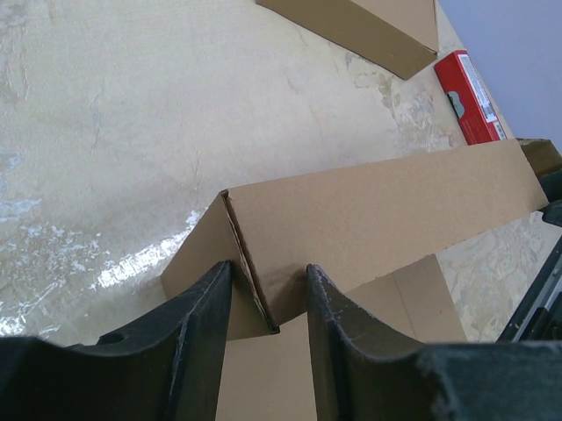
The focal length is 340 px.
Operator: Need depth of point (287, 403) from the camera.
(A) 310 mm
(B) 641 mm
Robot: A
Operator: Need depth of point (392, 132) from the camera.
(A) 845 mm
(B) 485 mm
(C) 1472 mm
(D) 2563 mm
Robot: B
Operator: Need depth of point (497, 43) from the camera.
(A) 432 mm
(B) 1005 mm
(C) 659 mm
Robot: C
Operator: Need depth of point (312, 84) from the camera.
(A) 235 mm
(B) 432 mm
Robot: B
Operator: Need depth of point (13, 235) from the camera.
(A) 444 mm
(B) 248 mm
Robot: B
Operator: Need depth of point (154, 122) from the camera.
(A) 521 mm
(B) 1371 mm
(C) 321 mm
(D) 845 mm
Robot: C
